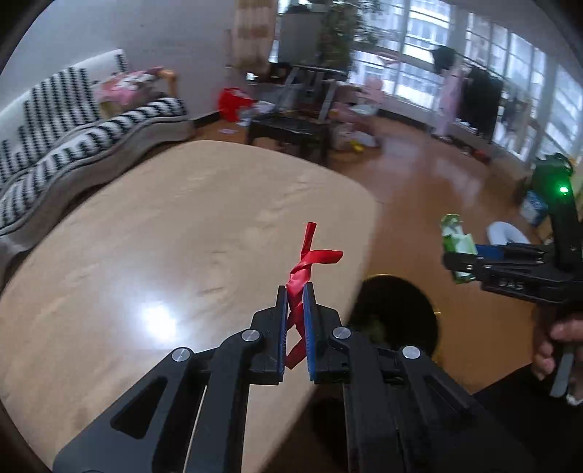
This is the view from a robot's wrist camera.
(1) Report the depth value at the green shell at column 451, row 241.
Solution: 19.3 centimeters
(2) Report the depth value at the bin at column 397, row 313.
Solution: 52.1 centimeters
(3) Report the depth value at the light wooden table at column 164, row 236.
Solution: 27.8 centimeters
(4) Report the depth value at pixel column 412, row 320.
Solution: 48.0 centimeters
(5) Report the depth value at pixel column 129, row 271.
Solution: 23.1 centimeters
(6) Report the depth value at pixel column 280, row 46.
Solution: 191.0 centimeters
